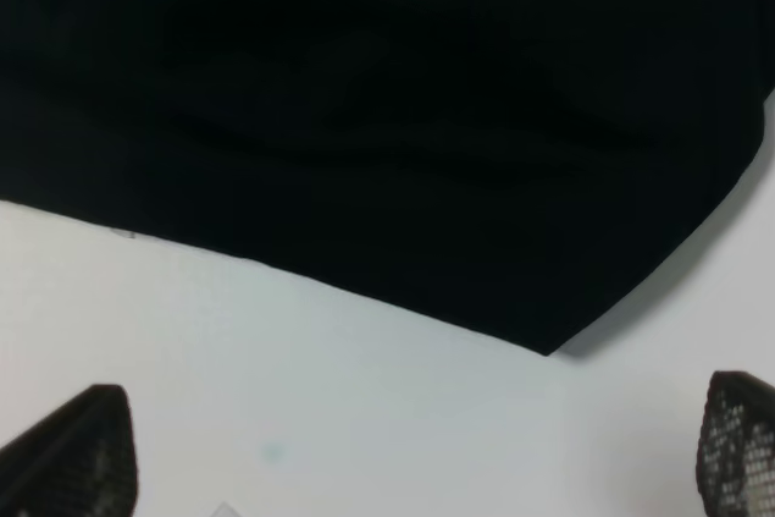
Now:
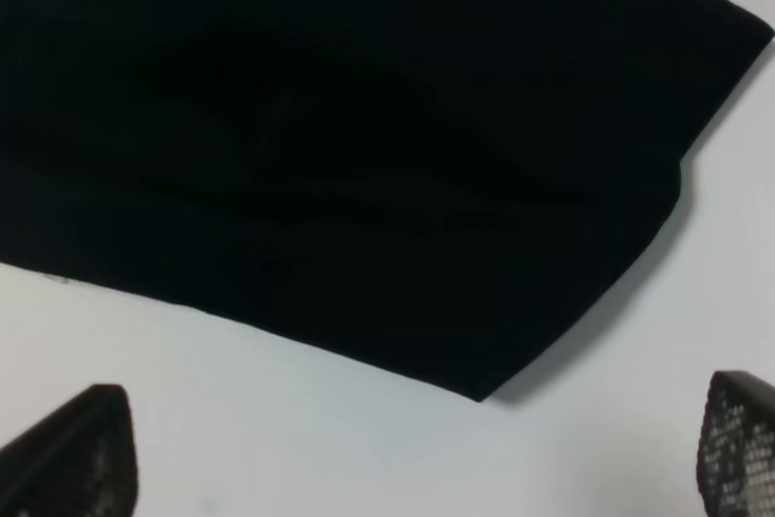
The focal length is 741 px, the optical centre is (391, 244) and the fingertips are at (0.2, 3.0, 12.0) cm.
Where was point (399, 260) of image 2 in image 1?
[462, 212]
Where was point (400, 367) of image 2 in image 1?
[463, 320]
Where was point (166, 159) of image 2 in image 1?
[225, 112]
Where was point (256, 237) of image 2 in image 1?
[318, 190]
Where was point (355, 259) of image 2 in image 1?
[418, 211]
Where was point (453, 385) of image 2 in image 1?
[517, 339]
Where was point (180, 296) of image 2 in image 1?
[241, 249]
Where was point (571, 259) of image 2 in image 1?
[643, 210]
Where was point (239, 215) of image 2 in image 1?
[300, 168]
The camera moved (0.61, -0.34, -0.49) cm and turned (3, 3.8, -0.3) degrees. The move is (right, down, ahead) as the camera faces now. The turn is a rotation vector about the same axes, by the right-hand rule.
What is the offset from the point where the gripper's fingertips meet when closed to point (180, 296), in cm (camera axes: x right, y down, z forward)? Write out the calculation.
In image 1: (241, 249)
Lens distortion: small
Corrected for the turn = (241, 249) rotated by (-3, -3.8, 0.3) degrees = (189, 287)
Disparity in x = 189 - 180 = 9 px, too small to triangulate
Depth: about 31.1 cm
Right of the camera = (x - centre x) * depth / focal length = (180 - 391) * 31.1 / 741 = -8.9 cm
Down from the camera = (y - centre y) * depth / focal length = (296 - 244) * 31.1 / 741 = 2.2 cm
From the fingertips = (right, down, depth) - fingertips = (-8.9, 2.2, 31.1) - (0.2, 3.0, 12.0) = (-9.1, -0.8, 19.1) cm
Is that point where the fingertips would close? no
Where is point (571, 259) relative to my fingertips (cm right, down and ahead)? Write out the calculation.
In image 1: (643, 210)
Lens distortion: small
Corrected for the turn = (643, 210) rotated by (-3, -3.8, 0.3) degrees = (589, 250)
Disparity in x = 589 - 571 = 18 px
Pixels from centre = 589 - 391 = 198 px
Depth = (focal length * move right - pixels from centre * move ahead) / disparity = (741 * 0.61 - 198 * (-0.49)) / 18 = (452.01 - (-97.02)) / 18 = 549.03 / 18 = 30.5 cm
Right of the camera = (x - centre x) * depth / focal length = (571 - 391) * 30.5 / 741 = 7.4 cm
Down from the camera = (y - centre y) * depth / focal length = (259 - 244) * 30.5 / 741 = 0.6 cm
From the fingertips = (right, down, depth) - fingertips = (7.4, 0.6, 30.5) - (0.2, 3.0, 12.0) = (7.2, -2.4, 18.5) cm
Is that point where the fingertips would close? no
